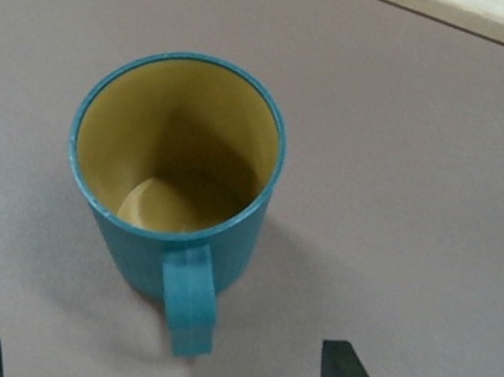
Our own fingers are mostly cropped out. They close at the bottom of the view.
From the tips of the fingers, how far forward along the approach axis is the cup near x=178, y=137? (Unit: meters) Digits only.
0.12
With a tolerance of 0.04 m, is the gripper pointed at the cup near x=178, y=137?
No.
